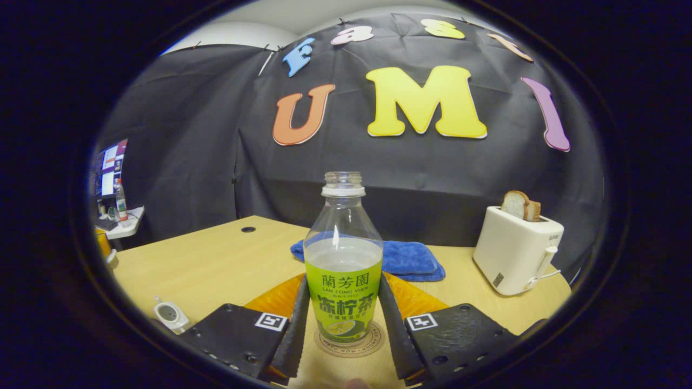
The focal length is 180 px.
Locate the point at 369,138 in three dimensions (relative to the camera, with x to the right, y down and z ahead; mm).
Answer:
(65, -211, 500)

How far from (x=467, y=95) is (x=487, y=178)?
290 millimetres

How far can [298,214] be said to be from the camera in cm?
67.6

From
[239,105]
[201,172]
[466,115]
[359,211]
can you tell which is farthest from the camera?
[239,105]

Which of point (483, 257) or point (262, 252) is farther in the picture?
point (262, 252)

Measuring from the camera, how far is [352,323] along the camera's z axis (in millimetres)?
107

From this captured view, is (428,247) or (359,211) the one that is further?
(428,247)

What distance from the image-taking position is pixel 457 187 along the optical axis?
15.34 inches

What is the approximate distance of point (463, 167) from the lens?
37.5cm

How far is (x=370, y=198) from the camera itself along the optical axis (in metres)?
0.510

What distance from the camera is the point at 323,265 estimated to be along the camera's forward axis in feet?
0.333

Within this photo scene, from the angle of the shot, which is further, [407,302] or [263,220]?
[263,220]

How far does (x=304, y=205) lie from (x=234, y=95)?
101.1 cm

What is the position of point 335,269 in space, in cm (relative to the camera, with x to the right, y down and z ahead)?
(-0.8, 5.0, 9.8)

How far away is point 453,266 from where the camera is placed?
34.0 centimetres

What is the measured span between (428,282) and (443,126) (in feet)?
1.463

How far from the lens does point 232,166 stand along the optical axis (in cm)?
86.6

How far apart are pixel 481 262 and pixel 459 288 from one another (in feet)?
0.367

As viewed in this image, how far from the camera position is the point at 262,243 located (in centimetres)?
46.4

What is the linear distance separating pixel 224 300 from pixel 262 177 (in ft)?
2.201

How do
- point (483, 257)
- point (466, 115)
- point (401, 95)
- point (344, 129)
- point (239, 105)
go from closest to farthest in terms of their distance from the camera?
1. point (483, 257)
2. point (466, 115)
3. point (401, 95)
4. point (344, 129)
5. point (239, 105)

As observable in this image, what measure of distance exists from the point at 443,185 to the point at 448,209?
0.077 metres

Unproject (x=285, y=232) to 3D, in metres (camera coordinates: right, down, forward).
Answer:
(-0.226, 0.136, 0.578)
